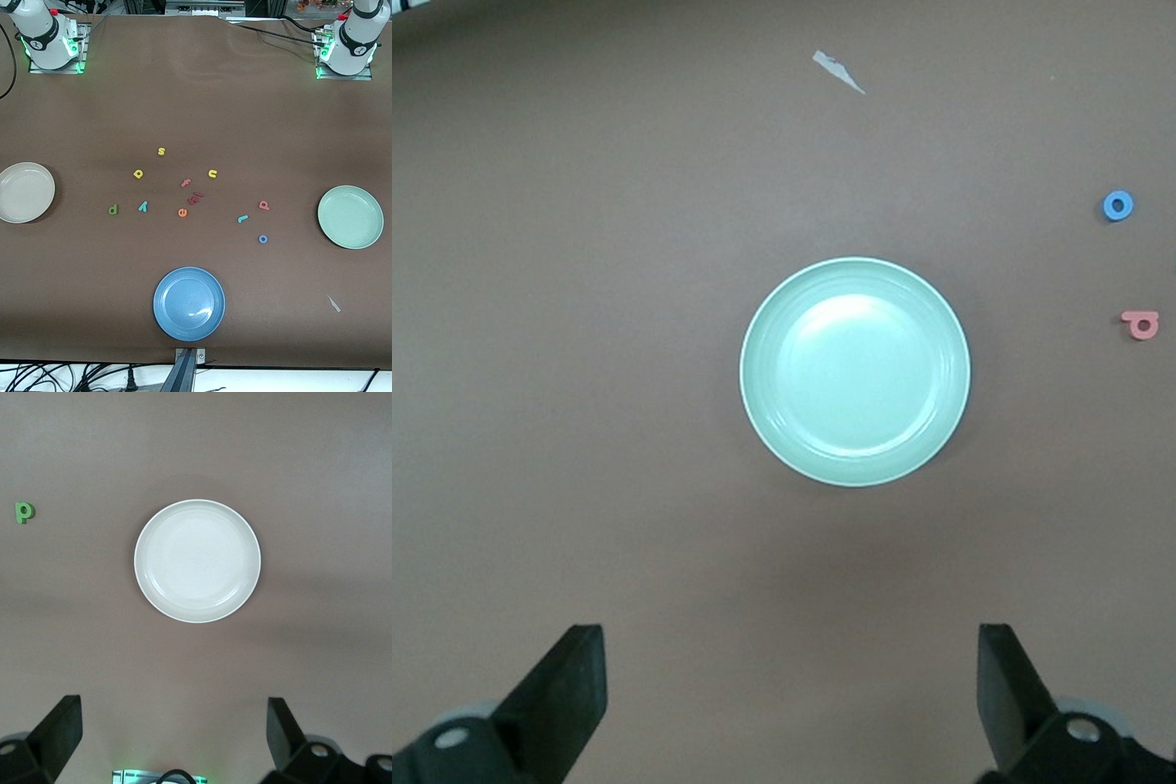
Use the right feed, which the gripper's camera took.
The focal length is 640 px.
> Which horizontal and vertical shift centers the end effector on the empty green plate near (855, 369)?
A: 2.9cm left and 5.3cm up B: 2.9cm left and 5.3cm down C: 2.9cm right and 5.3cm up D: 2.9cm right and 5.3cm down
C: 2.9cm right and 5.3cm up
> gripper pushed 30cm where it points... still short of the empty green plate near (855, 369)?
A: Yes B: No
A: Yes
